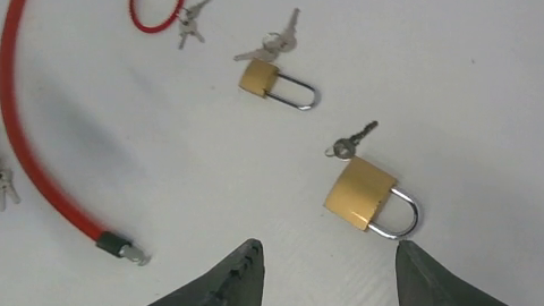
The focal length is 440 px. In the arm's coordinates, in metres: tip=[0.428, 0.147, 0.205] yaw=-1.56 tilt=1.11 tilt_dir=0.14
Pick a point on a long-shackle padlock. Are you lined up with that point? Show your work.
Long-shackle padlock: pixel (274, 82)
Spot straight below the gripper: (397, 273)
Gap right in the picture ≈ -0.105 m
Gap up in the picture ≈ 0.169 m
Picture right, in the arm's axes = (cos(yaw), sin(yaw)) = (cos(-1.56), sin(-1.56)) = (0.011, -1.000)
Picture up, in the arm's axes = (-sin(yaw), cos(yaw)) = (1.000, 0.011)
Move = gap right * picture right + gap up * picture up = -0.105 * (0.011, -1.000) + 0.169 * (1.000, 0.011) = (0.168, 0.107) m
New position = tip + move = (0.428, 0.147) + (0.168, 0.107) = (0.596, 0.254) m
Length of the move = sqrt(0.168^2 + 0.107^2) = 0.199 m
Lined up (within 0.02 m)? 0.199 >= 0.02, so no
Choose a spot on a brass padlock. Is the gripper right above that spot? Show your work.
Brass padlock: pixel (367, 196)
Spot straight below the gripper: (397, 273)
Gap right in the picture ≈ -0.019 m
Gap up in the picture ≈ 0.057 m
Picture right, in the arm's axes = (cos(yaw), sin(yaw)) = (cos(-1.56), sin(-1.56)) = (0.011, -1.000)
Picture up, in the arm's axes = (-sin(yaw), cos(yaw)) = (1.000, 0.011)
Move = gap right * picture right + gap up * picture up = -0.019 * (0.011, -1.000) + 0.057 * (1.000, 0.011) = (0.057, 0.020) m
New position = tip + move = (0.428, 0.147) + (0.057, 0.020) = (0.485, 0.167) m
Length of the move = sqrt(0.057^2 + 0.020^2) = 0.060 m
Lined up (within 0.02 m)? 0.060 >= 0.02, so no
